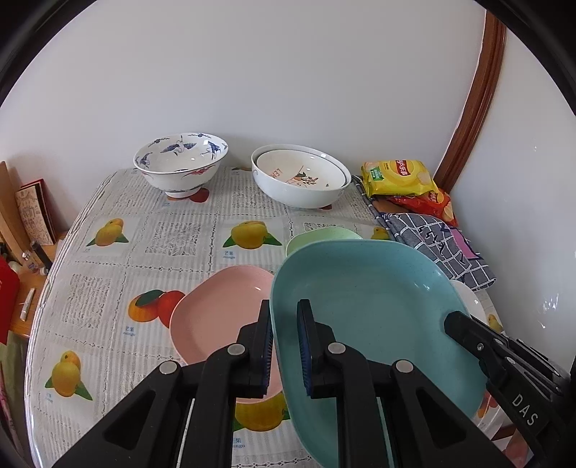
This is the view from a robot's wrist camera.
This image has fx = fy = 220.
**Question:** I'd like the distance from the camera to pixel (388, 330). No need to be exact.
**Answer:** 0.14 m

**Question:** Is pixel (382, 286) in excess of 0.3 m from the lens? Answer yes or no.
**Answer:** No

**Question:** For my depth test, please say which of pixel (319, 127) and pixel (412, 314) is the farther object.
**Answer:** Pixel (319, 127)

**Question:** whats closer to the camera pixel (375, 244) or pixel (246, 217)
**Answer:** Pixel (375, 244)

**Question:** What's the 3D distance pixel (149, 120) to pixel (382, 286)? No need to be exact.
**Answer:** 0.53 m

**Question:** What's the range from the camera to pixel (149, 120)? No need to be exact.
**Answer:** 0.36 m

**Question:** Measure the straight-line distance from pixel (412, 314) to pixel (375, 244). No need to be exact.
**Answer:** 0.06 m

